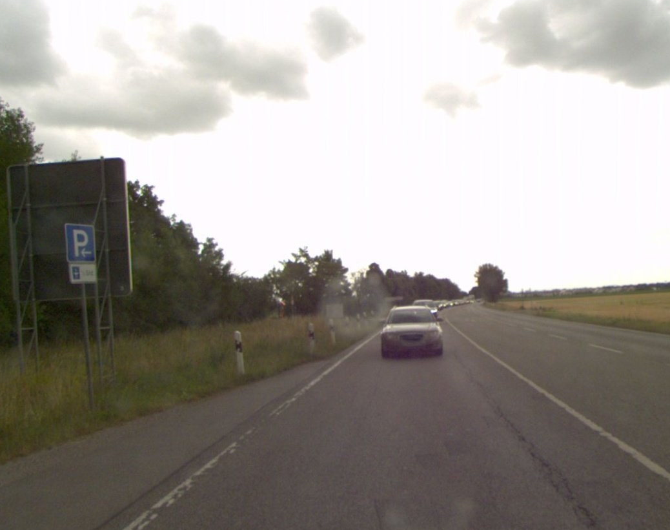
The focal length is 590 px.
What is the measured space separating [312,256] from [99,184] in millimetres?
64646

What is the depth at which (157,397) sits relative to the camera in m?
11.5

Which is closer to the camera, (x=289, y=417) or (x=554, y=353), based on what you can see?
(x=289, y=417)

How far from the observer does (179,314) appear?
3394 centimetres

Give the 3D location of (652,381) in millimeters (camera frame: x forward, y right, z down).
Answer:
(10401, 6133, 2227)

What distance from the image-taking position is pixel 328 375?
1397 cm

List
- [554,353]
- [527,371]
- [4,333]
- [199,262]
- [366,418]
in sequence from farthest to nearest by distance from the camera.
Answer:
[199,262], [4,333], [554,353], [527,371], [366,418]

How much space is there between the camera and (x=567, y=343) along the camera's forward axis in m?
20.1

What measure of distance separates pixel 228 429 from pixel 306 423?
3.59ft

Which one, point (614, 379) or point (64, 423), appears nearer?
point (64, 423)

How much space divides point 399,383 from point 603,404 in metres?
4.35

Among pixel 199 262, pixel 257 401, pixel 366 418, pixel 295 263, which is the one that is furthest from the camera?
pixel 295 263

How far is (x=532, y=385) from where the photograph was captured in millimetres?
10763

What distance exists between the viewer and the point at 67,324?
25.4 metres

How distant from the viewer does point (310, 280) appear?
7863 centimetres

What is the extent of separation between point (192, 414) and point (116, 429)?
134cm

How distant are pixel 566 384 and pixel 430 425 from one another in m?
4.30

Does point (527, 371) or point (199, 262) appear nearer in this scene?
point (527, 371)

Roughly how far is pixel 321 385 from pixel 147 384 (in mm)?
3881

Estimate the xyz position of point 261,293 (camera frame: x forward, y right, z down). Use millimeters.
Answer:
(46490, -5203, 2320)

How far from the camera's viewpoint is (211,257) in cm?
3725

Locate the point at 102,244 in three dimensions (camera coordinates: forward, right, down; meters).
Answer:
(13.02, -4.66, -0.36)

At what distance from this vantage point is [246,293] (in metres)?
46.3
